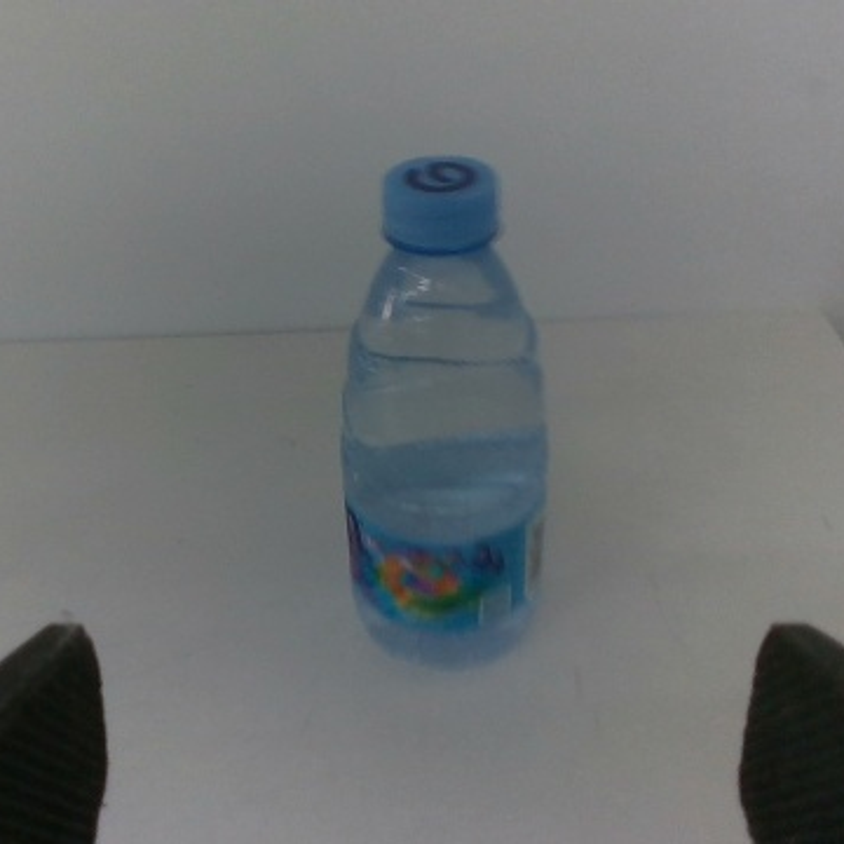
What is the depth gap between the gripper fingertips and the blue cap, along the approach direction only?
~19.8 centimeters
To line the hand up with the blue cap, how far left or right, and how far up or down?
1.4 centimeters to the right, 3.0 centimeters up
